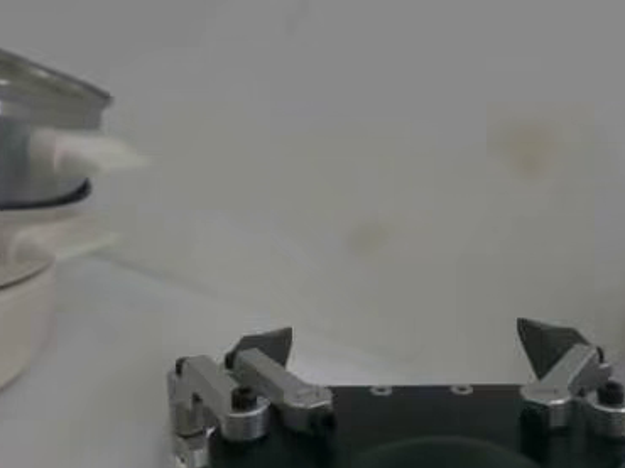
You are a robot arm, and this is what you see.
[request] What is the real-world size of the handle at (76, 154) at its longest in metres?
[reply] 0.078m.
